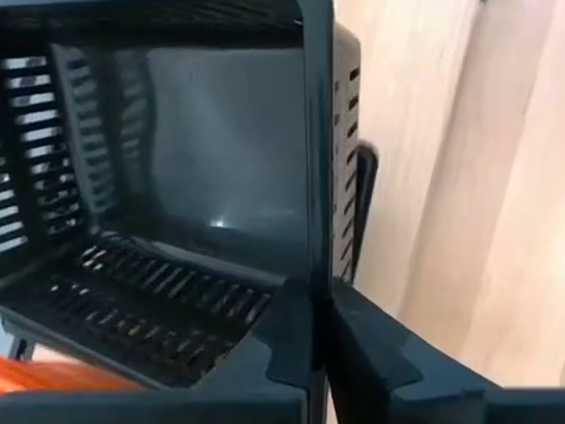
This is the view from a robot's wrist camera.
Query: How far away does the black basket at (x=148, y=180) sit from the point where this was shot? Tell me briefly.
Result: Close to 0.200 m.
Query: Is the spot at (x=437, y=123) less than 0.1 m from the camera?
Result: no
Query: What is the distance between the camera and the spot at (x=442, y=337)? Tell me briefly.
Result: Depth: 0.243 m.
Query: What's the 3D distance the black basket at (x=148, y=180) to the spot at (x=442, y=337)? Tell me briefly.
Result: ~0.175 m
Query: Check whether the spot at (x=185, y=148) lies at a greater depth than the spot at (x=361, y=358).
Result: yes
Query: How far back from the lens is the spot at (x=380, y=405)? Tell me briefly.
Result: Around 0.060 m.
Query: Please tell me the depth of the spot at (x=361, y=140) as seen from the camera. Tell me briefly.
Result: Close to 0.231 m.
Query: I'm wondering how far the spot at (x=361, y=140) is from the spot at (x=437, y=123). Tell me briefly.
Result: Around 0.037 m.
